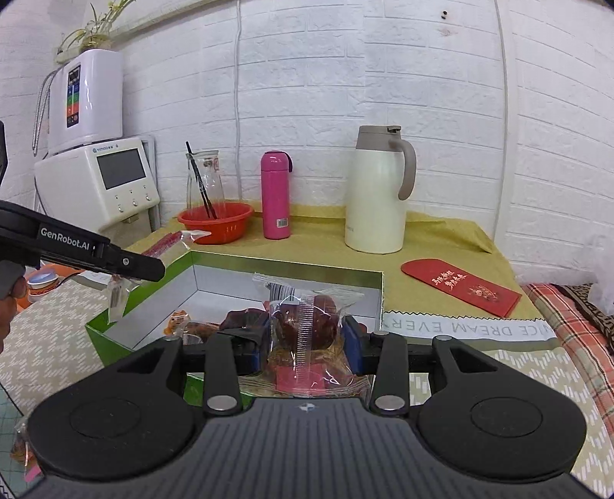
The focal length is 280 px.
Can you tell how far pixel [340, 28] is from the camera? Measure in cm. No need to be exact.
It's roughly 52 cm from the lens.
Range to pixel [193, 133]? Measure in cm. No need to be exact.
69 cm.
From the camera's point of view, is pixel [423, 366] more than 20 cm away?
No
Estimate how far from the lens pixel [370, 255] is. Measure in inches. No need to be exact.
22 in, roughly.
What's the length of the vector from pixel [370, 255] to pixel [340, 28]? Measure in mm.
531 mm
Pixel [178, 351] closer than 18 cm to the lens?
Yes
